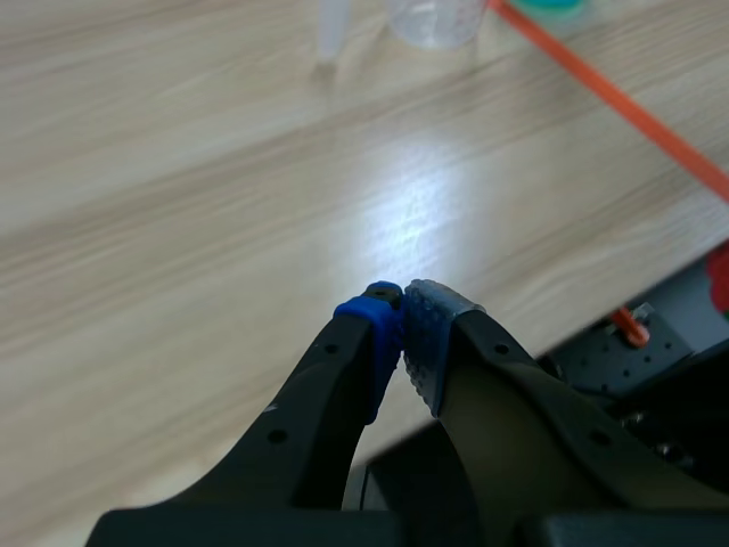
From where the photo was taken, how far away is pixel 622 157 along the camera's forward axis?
299mm

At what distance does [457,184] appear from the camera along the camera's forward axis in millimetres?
281

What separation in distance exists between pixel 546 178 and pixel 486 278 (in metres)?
0.091

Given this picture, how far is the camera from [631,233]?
0.267 metres

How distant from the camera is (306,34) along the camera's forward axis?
0.356 m

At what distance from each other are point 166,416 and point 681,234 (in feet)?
0.992

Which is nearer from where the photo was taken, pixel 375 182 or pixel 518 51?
pixel 375 182

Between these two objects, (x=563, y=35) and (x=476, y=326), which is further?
(x=563, y=35)

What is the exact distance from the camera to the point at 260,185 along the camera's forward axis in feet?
0.898

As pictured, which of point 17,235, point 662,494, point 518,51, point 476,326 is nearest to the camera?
point 662,494

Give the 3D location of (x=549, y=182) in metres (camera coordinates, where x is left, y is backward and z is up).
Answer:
(-0.116, -0.284, 0.064)

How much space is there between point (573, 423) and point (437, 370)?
43 millimetres

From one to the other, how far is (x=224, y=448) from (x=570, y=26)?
0.412m

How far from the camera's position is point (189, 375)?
8.35 inches

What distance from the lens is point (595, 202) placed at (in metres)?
0.278

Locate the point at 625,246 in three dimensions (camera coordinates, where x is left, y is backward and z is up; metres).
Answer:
(-0.152, -0.262, 0.021)

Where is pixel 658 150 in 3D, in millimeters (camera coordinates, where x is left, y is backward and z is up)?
(-199, -303, 90)

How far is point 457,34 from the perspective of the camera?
0.335m

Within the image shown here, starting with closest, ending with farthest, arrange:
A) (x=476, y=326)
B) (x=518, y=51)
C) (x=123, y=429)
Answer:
(x=476, y=326) < (x=123, y=429) < (x=518, y=51)

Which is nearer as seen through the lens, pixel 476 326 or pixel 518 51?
pixel 476 326

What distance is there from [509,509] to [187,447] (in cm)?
15.8

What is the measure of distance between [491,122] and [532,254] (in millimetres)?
111

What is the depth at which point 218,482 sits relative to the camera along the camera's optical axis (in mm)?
61
